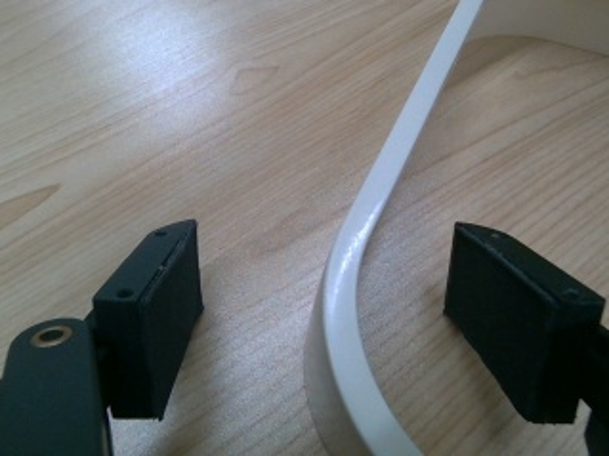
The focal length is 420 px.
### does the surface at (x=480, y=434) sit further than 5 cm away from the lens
Yes.

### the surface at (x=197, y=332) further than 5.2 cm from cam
Yes.

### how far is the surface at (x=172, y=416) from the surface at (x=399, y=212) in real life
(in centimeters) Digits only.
8.0

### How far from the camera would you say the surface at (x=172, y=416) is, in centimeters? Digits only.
9.2

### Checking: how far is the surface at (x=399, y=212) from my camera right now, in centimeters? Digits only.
12.2

